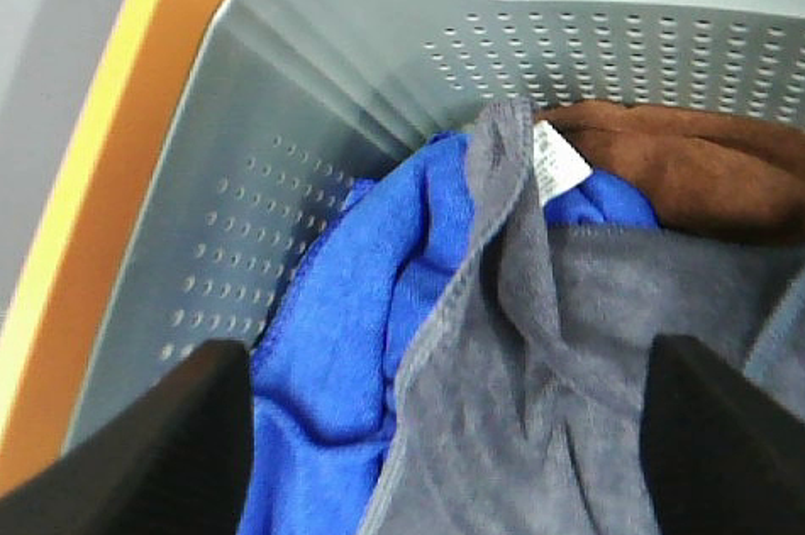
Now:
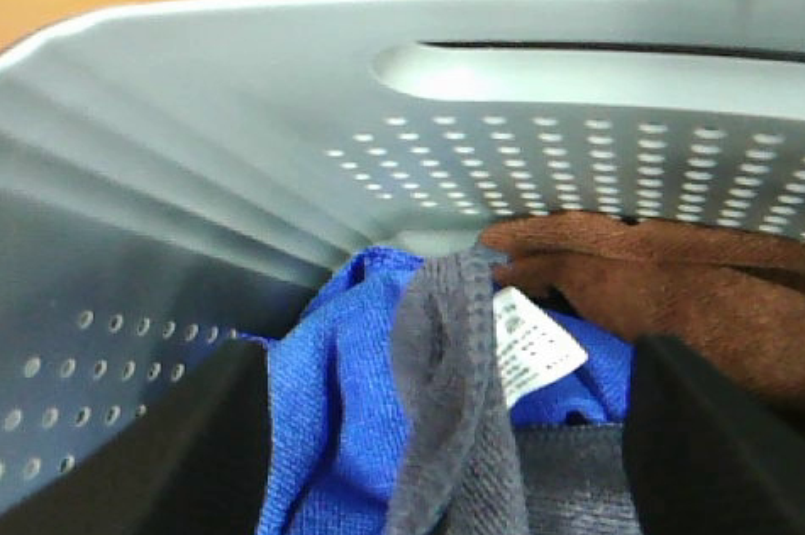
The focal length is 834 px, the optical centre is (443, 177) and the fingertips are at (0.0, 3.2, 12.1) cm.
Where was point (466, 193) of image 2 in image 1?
[515, 84]
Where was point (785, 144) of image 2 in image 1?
[715, 29]
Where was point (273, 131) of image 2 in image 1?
[395, 25]
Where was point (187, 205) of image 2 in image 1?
[336, 81]
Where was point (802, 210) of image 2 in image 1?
[740, 89]
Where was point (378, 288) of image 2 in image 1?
[454, 142]
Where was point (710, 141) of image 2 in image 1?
[670, 30]
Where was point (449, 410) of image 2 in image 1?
[505, 188]
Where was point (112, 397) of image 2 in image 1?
[285, 200]
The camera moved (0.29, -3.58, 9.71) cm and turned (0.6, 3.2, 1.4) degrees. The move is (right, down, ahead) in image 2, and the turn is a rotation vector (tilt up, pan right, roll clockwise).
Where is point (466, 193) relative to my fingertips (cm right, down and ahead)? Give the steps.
Match in image 1: (515, 84)
Lens distortion: small
Corrected for the turn = (515, 84) rotated by (-0.6, -3.2, -1.4) degrees = (466, 92)
Shift in y = 92 - 193 = -101 px
Pixels from centre = 92 - 177 = -85 px
Depth = (focal length · move down - pixels from centre · move ahead) / shift = (834 · (-3.58) - (-85) · 9.71) / (-101) = (-2985.72 - (-825.35)) / (-101) = -2160.37 / (-101) = 21.4 cm
Right of the camera = (x - centre x) · depth / focal length = (466 - 443) · 21.4 / 834 = 0.6 cm
Down from the camera = (y - centre y) · depth / focal length = (193 - 177) · 21.4 / 834 = 0.4 cm
From the fingertips = (right, down, depth) - fingertips = (0.6, 0.4, 21.4) - (0.0, 3.2, 12.1) = (0.6, -2.8, 9.3) cm
If I closed now, would that point be between the fingertips? no
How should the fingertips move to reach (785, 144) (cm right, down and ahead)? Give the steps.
Match in image 1: (715, 29)
Lens distortion: small
Corrected for the turn = (715, 29) rotated by (-0.6, -3.2, -1.4) degrees = (660, 34)
Shift in x = 660 - 785 = -125 px
Pixels from centre = 660 - 443 = 217 px
Depth = (focal length · move right - pixels from centre · move ahead) / shift = (834 · 0.29 - 217 · 9.71) / (-125) = (241.86 - 2107.07) / (-125) = -1865.21 / (-125) = 14.9 cm
Right of the camera = (x - centre x) · depth / focal length = (785 - 443) · 14.9 / 834 = 6.1 cm
Down from the camera = (y - centre y) · depth / focal length = (144 - 177) · 14.9 / 834 = -0.6 cm
From the fingertips = (right, down, depth) - fingertips = (6.1, -0.6, 14.9) - (0.0, 3.2, 12.1) = (6.1, -3.8, 2.8) cm
If I closed now, would that point be between the fingertips? no
